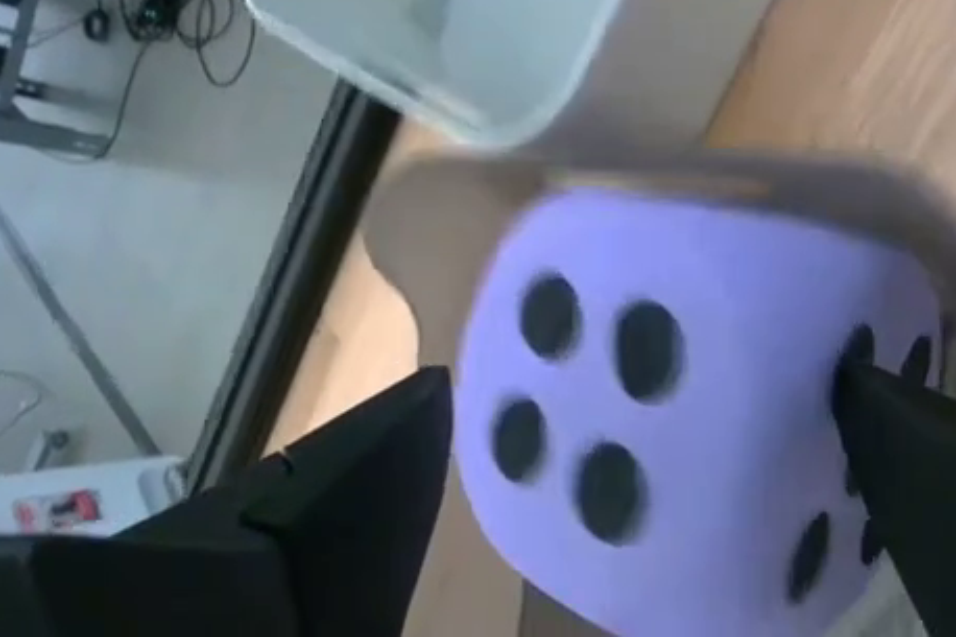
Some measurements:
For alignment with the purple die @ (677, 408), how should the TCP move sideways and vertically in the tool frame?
0.007 meters right, 0.008 meters down
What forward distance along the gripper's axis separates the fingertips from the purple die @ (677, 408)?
0.006 meters
